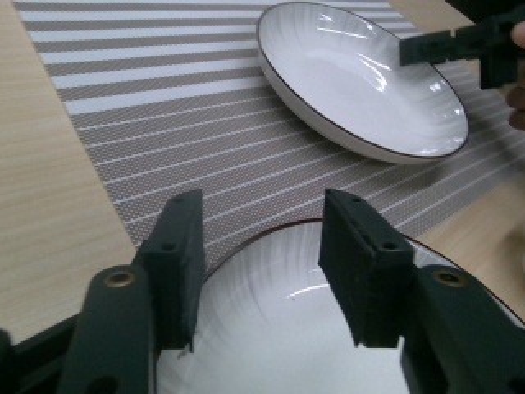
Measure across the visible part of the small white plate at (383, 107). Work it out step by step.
Actual span ≈ 17.2 cm
Edges: (261, 20), (456, 150)
Span in pixels = √((456 - 261)² + (150 - 20)²) = 234 px
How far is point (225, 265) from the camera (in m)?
0.13
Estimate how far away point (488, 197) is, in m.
0.28
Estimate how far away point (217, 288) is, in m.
0.13
